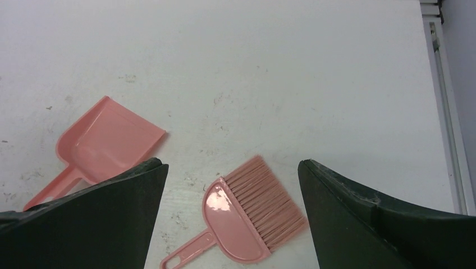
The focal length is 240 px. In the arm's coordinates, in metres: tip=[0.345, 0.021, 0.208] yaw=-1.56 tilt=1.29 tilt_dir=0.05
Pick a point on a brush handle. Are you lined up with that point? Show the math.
Brush handle: pixel (202, 242)
Spot straight below the gripper: (253, 207)
Gap right in the image ≈ -0.069 m
Gap up in the image ≈ -0.044 m
Image right, in the arm's axes = (cos(yaw), sin(yaw)) = (cos(-1.56), sin(-1.56)) = (0.011, -1.000)
Image up, in the arm's axes = (-sin(yaw), cos(yaw)) = (1.000, 0.011)
Move = gap right · image right + gap up · image up = -0.069 · (0.011, -1.000) + (-0.044) · (1.000, 0.011) = (-0.045, 0.069) m
Target = tip + move = (0.345, 0.021) + (-0.045, 0.069) = (0.300, 0.090) m
Distance to move = √((-0.045)² + 0.069²) = 0.082 m
Lined up (within 0.02 m)? 0.082 ≥ 0.02, so no
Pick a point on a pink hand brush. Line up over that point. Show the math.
Pink hand brush: pixel (253, 218)
Spot straight below the gripper: (253, 207)
Gap right in the image ≈ 0.000 m
Gap up in the image ≈ -0.014 m
Image right, in the arm's axes = (cos(yaw), sin(yaw)) = (cos(-1.56), sin(-1.56)) = (0.011, -1.000)
Image up, in the arm's axes = (-sin(yaw), cos(yaw)) = (1.000, 0.011)
Move = gap right · image right + gap up · image up = 0.000 · (0.011, -1.000) + (-0.014) · (1.000, 0.011) = (-0.014, 0.000) m
Target = tip + move = (0.345, 0.021) + (-0.014, 0.000) = (0.331, 0.021) m
Distance to move = √((-0.014)² + 0.000²) = 0.014 m
Lined up to begin with (within 0.02 m)? 0.014 < 0.02, so yes
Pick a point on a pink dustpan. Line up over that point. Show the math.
Pink dustpan: pixel (111, 138)
Spot straight below the gripper: (253, 207)
Gap right in the image ≈ -0.233 m
Gap up in the image ≈ 0.115 m
Image right, in the arm's axes = (cos(yaw), sin(yaw)) = (cos(-1.56), sin(-1.56)) = (0.011, -1.000)
Image up, in the arm's axes = (-sin(yaw), cos(yaw)) = (1.000, 0.011)
Move = gap right · image right + gap up · image up = -0.233 · (0.011, -1.000) + 0.115 · (1.000, 0.011) = (0.112, 0.234) m
Target = tip + move = (0.345, 0.021) + (0.112, 0.234) = (0.457, 0.255) m
Distance to move = √(0.112² + 0.234²) = 0.259 m
Lined up to begin with (within 0.02 m)? 0.259 ≥ 0.02, so no
